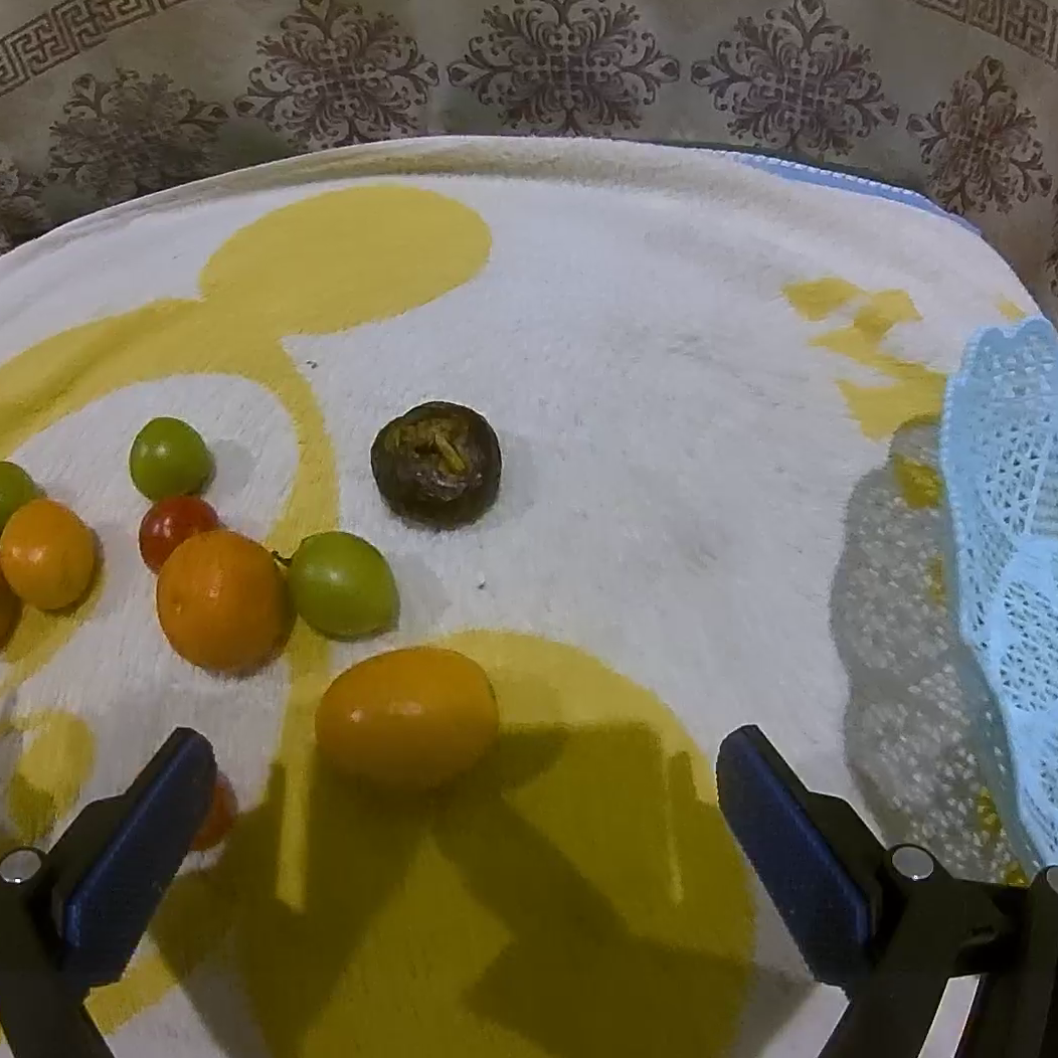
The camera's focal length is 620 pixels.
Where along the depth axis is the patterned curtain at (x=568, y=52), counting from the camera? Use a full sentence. The depth at the patterned curtain at (x=568, y=52) is 11.1 inches.
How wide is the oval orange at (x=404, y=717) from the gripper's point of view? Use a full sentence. The width of the oval orange at (x=404, y=717) is 1.7 inches.
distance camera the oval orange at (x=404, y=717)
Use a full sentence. Looking through the camera, the oval orange at (x=404, y=717) is about 5.2 inches away.
